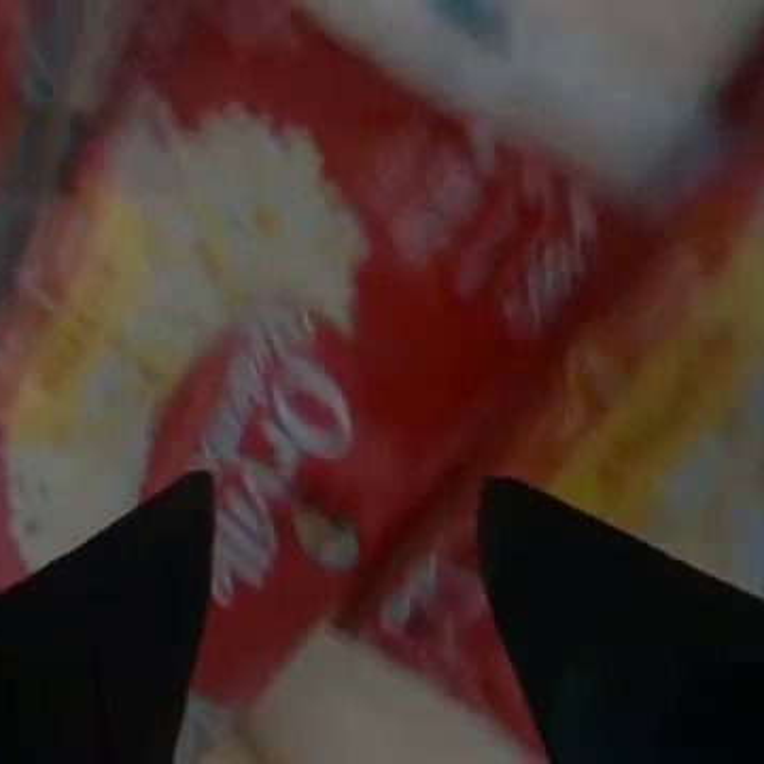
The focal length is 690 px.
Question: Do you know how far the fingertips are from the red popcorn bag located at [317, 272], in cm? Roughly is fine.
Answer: Around 5 cm to the red popcorn bag located at [317, 272].

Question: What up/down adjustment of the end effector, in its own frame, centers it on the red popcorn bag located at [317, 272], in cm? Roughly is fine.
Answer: The up/down move of the end effector in its own frame that lines it up with the red popcorn bag located at [317, 272] is 3 cm up.

